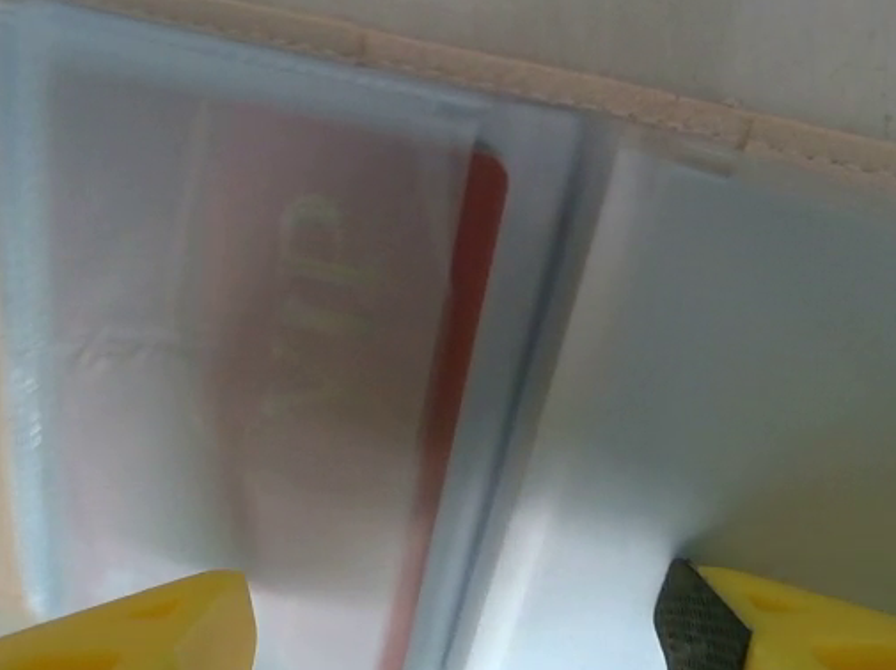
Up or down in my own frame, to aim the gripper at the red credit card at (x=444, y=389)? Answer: It's up.
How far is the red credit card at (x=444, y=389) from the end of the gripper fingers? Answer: Close to 2.9 cm.
